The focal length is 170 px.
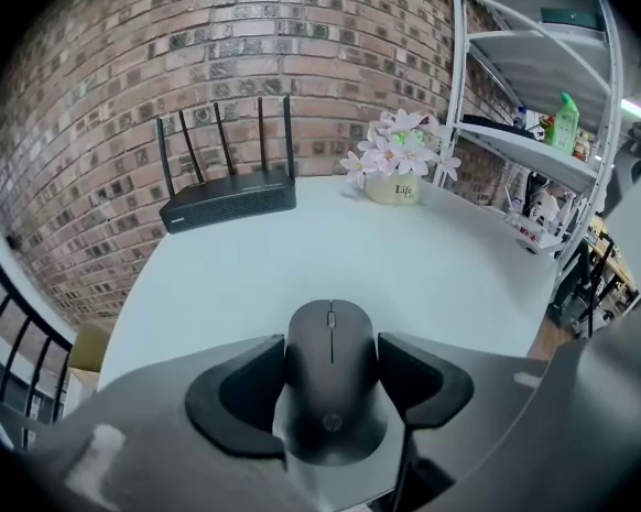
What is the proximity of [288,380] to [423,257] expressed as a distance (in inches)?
7.99

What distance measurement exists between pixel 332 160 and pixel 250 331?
0.530m

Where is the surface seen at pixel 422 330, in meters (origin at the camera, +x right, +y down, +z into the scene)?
(0.086, 0.064, 0.120)

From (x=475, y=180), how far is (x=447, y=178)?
0.318 metres

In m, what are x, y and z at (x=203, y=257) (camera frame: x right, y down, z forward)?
(-0.153, 0.002, 0.195)

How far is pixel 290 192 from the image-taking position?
0.280 m

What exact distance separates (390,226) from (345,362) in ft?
0.752

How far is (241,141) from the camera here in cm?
38.4

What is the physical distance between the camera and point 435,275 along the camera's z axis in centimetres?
16.9

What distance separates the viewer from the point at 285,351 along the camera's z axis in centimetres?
9.7

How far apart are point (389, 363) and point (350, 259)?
130 mm

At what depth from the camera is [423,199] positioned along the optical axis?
370 millimetres

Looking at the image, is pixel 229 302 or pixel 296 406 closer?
pixel 296 406

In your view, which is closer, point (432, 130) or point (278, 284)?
point (278, 284)

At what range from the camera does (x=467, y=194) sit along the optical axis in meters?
0.785

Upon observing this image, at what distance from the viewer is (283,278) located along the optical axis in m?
0.170

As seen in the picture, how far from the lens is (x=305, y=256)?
198 mm

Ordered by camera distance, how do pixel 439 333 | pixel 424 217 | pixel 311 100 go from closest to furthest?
1. pixel 439 333
2. pixel 424 217
3. pixel 311 100

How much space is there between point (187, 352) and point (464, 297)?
0.267m

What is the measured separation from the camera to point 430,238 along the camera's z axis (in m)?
0.230

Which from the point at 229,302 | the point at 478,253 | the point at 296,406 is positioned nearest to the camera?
the point at 296,406

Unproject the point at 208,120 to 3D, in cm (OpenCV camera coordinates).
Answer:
(-29.9, -35.4, 31.9)
